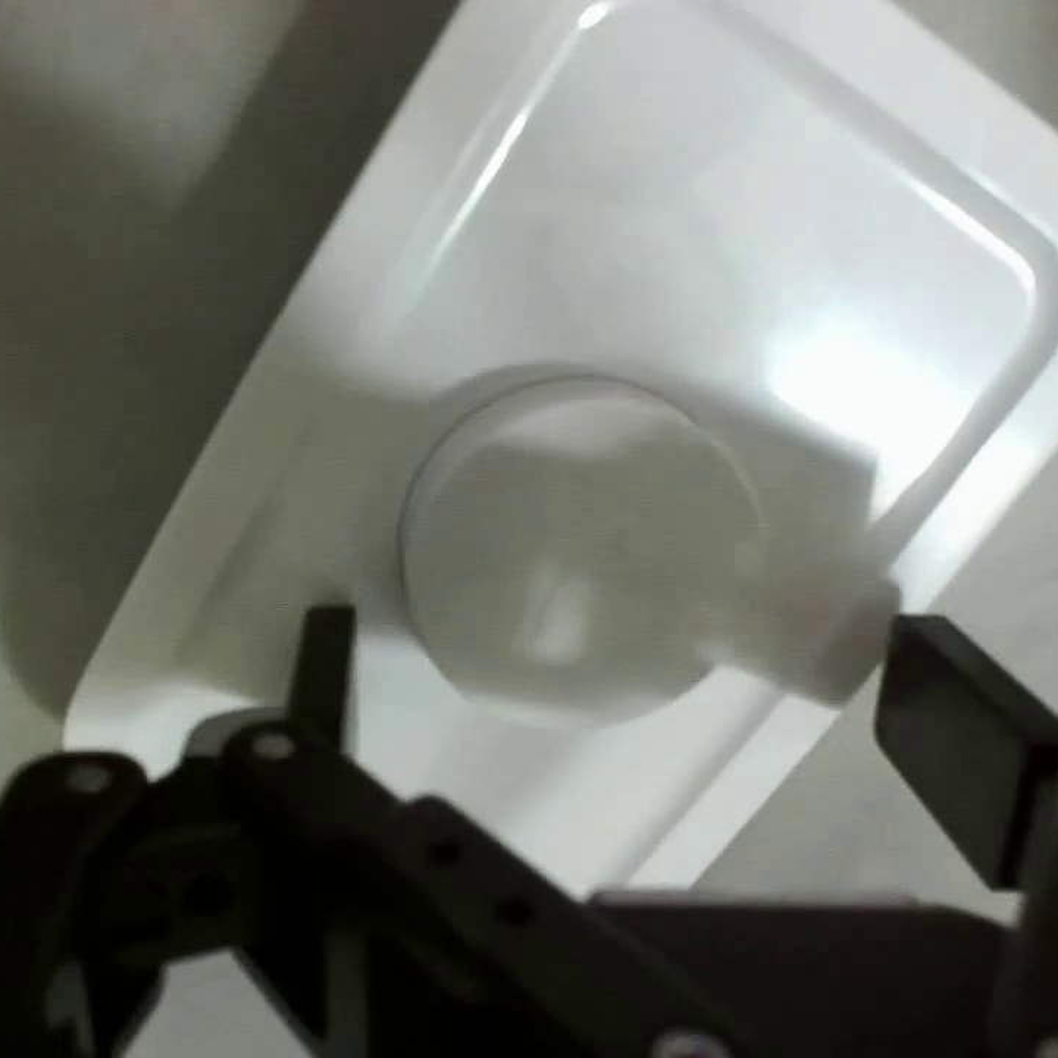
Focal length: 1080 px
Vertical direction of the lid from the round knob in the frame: up
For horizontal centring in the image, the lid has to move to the left.
